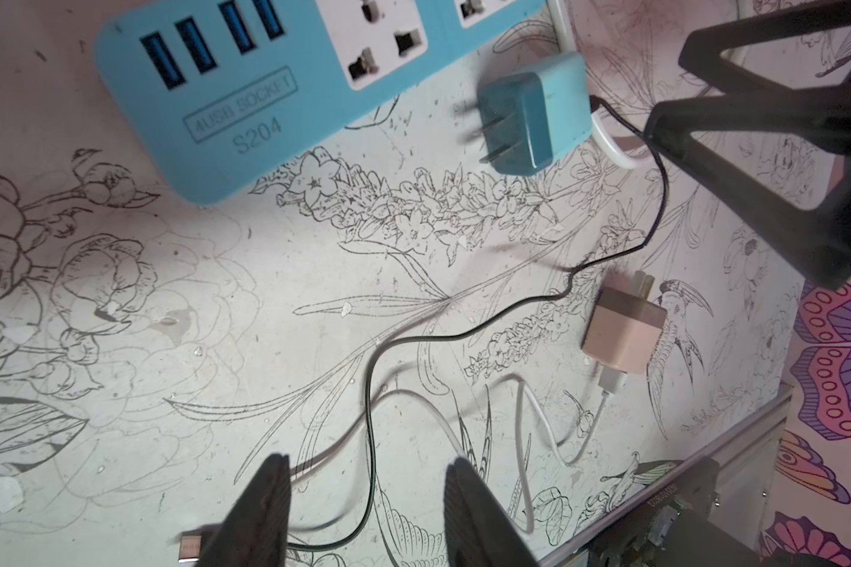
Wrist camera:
(1) If the image were spun half a turn in its own plane, would the teal charger block at pixel (531, 105) lie to the left or right of the blue power strip?
Solution: left
(2) Camera's view: is rightward or leftward the way to push the blue power strip so it ends up touching the teal charger block at pixel (531, 105)?
Solution: rightward
(3) To touch the blue power strip, would the camera have to travel farther than the teal charger block at pixel (531, 105) is from it?
Solution: no
(4) Suppose a leash fixed at the camera lets a toy go as far as the blue power strip at most. Could the toy get to the teal charger block at pixel (531, 105)?
Solution: no
